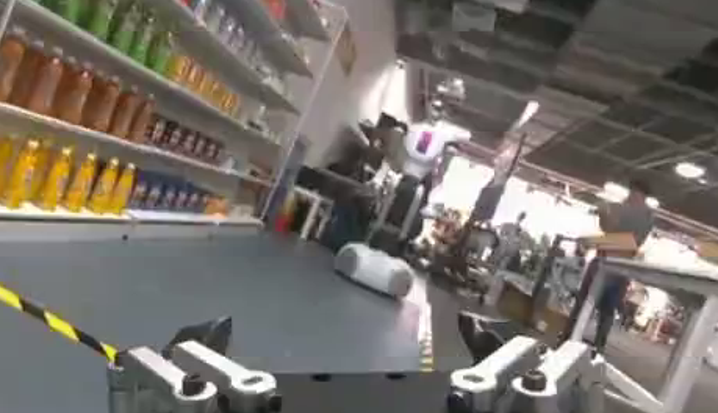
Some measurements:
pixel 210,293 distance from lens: 212.5 centimetres.
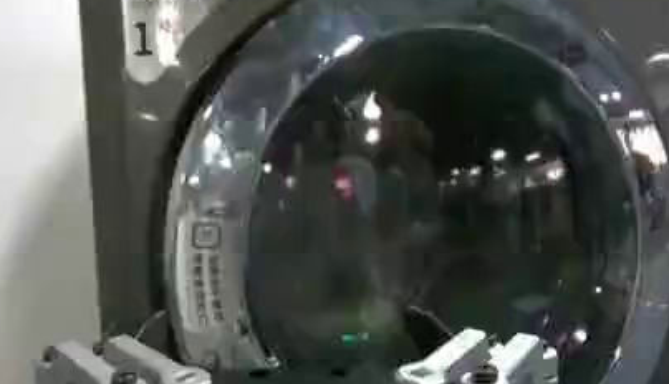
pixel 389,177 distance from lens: 57.8 centimetres.
